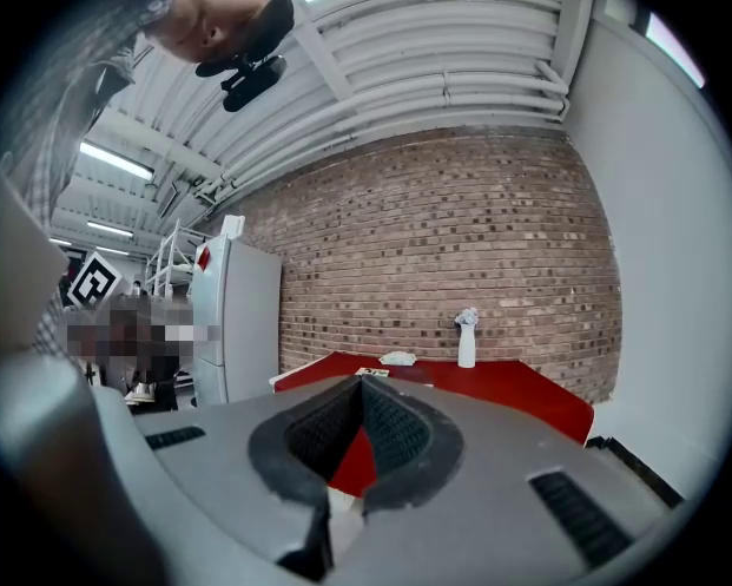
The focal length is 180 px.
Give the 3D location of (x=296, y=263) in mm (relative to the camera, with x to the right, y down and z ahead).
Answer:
(-598, -254, 1457)

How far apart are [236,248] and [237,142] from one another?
1571 mm

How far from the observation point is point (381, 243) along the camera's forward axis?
120.9 centimetres

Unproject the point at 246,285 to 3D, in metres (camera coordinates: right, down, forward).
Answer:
(-0.830, -0.047, 1.101)

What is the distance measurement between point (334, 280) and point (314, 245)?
363 millimetres

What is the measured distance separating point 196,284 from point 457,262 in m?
1.86

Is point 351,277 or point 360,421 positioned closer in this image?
point 360,421

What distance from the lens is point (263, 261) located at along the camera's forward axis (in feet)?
4.06

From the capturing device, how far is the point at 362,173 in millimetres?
1315

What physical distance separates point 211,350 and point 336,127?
1902mm

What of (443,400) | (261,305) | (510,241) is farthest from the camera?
(261,305)

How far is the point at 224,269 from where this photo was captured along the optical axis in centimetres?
93.7

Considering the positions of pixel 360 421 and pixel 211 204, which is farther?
pixel 211 204

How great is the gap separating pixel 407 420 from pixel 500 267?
3.941 ft

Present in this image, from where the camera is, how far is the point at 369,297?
1.21 metres

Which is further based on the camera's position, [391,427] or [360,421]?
[360,421]

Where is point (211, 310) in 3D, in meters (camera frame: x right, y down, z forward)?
(-0.980, 0.117, 0.915)

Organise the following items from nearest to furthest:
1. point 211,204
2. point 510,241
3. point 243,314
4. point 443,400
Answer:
point 443,400 < point 510,241 < point 243,314 < point 211,204

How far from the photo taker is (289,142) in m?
1.35

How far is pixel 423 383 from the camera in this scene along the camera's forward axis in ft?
2.00

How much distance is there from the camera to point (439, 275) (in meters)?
1.06

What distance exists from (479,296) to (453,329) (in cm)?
25.2

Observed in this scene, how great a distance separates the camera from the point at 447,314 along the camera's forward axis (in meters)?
1.03
